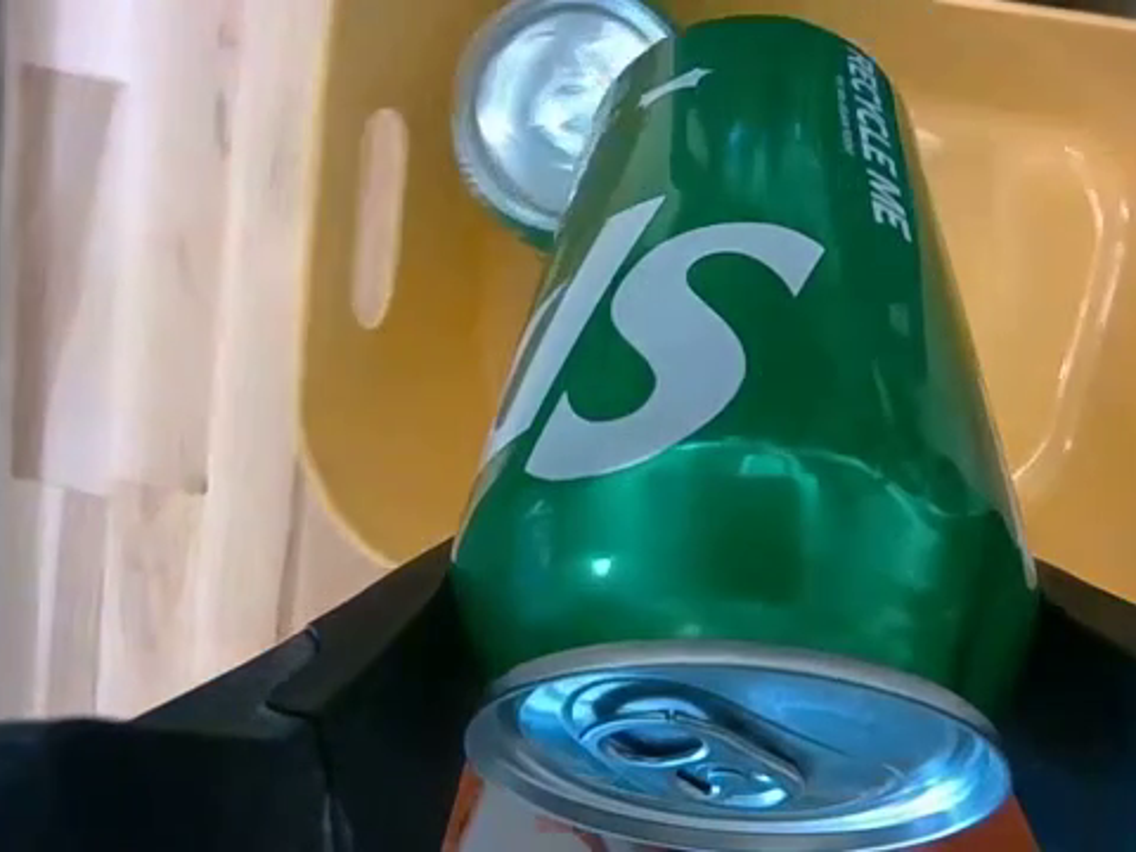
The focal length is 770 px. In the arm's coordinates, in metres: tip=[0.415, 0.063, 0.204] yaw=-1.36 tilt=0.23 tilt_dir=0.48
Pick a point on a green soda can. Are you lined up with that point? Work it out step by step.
Green soda can: pixel (746, 583)
Spot straight below the gripper: (725, 567)
Error right in the picture ≈ 0.000 m
Error up in the picture ≈ 0.011 m, after correcting for the viewing angle (in raw pixels, the point is below the landing spot)
Picture right, in the arm's axes = (cos(yaw), sin(yaw)) = (cos(-1.36), sin(-1.36)) = (0.209, -0.978)
Picture up, in the arm's axes = (-sin(yaw), cos(yaw)) = (0.978, 0.209)
Move = error right × picture right + error up × picture up = 0.000 × (0.209, -0.978) + 0.011 × (0.978, 0.209) = (0.011, 0.002) m
Goal = tip + move = (0.415, 0.063) + (0.011, 0.002) = (0.426, 0.065) m
Distance to move = √(0.011² + 0.002²) = 0.011 m
Lined up (within 0.02 m)? 0.011 < 0.02, so yes
